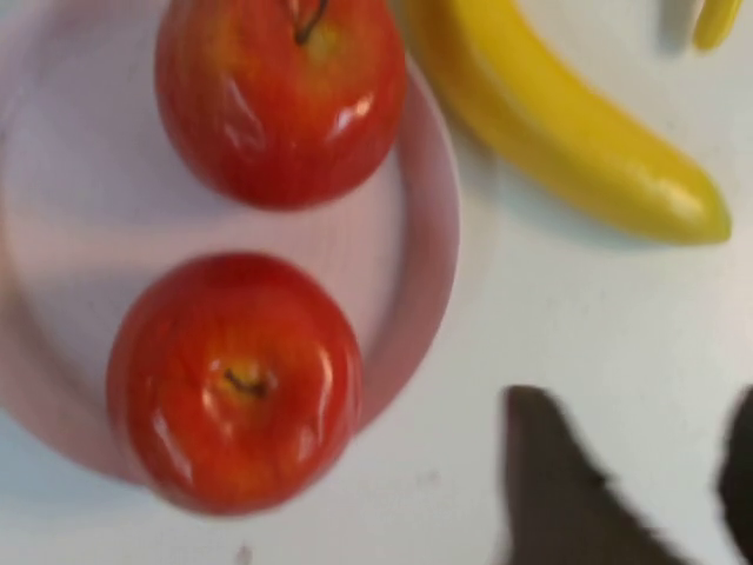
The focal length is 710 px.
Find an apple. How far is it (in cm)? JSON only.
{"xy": [280, 93], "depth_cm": 20.6}
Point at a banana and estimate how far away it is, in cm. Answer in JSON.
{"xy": [526, 106], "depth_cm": 26.2}
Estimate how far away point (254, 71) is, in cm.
20.5
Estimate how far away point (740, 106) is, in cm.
31.6
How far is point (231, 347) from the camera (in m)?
0.202
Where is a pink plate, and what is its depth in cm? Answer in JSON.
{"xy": [102, 211], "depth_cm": 27.6}
